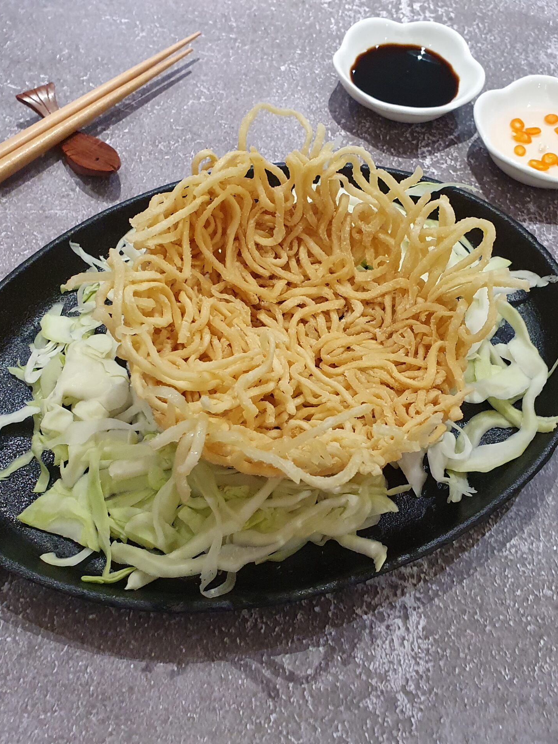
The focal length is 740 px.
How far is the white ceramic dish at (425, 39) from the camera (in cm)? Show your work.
Endpoints: (335, 68), (483, 68)
True span ≈ 7.4 cm
Span in pixels = 483 - 335 = 148 px
Depth = focal length · true span / span in pixels = 740 · 7.4 / 148 = 37.0 cm
